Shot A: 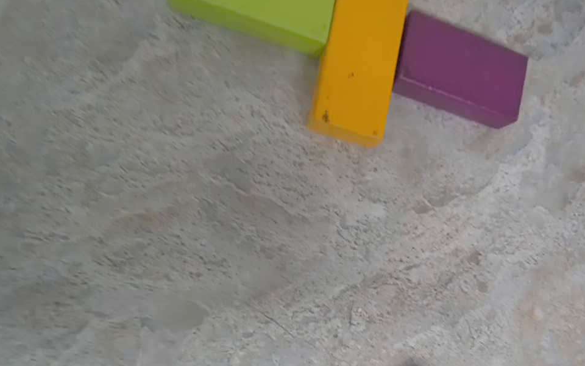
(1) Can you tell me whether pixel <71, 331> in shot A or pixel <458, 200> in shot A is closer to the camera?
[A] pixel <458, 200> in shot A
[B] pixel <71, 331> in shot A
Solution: B
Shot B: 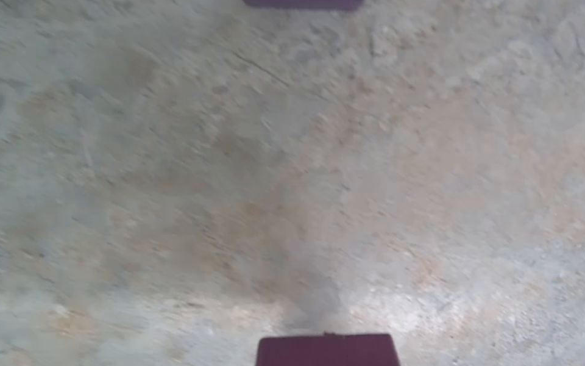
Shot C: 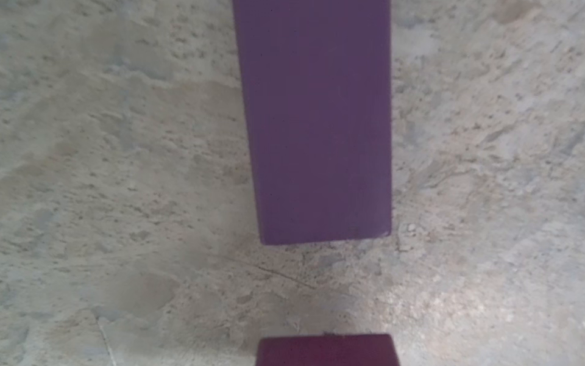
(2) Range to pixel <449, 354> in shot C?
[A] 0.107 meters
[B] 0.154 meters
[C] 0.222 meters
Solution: A
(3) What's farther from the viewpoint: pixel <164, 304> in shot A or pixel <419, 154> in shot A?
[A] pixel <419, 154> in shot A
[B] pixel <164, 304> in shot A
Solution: A
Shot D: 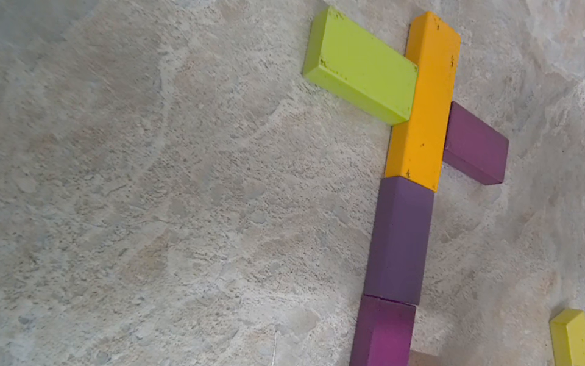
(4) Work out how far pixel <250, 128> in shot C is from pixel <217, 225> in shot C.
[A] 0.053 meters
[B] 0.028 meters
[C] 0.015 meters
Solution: B
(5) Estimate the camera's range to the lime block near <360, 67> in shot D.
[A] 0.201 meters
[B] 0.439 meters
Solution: A
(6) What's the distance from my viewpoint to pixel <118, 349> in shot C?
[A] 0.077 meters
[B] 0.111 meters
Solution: B
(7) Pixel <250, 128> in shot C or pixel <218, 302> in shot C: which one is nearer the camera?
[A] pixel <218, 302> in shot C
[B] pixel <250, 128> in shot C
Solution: B
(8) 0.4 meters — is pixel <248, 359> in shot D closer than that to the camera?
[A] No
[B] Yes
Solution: B
